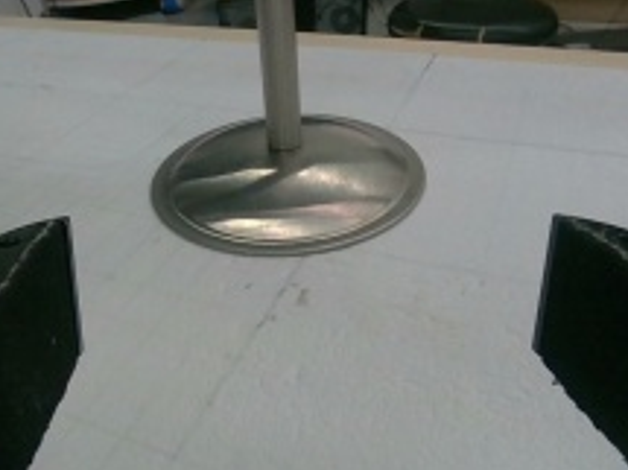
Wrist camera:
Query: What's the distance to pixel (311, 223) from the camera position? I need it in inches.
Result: approx. 12.0 in
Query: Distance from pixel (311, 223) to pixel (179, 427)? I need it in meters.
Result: approx. 0.124 m
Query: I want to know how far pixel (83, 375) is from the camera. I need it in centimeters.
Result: approx. 23.5 cm
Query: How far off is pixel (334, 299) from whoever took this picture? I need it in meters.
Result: approx. 0.268 m
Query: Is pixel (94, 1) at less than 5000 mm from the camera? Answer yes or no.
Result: yes
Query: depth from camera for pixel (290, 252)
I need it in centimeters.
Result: approx. 29.3 cm
